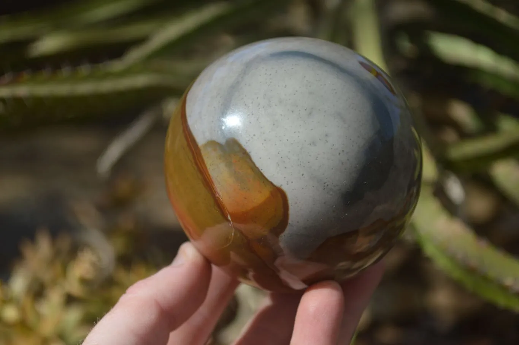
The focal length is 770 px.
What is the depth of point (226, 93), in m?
0.256
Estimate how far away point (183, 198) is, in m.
0.263
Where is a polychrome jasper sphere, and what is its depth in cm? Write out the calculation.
Location: (293, 164)
Endpoints: (166, 149), (419, 178)
Size in the image = √((419 - 166)² + (178 - 149)²) = 255 px
Physical size ≈ 8.4 cm
Distance = focal length · physical size / size in the image = 770 · 8.4 / 255 = 25.4 cm
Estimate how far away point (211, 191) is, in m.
0.252
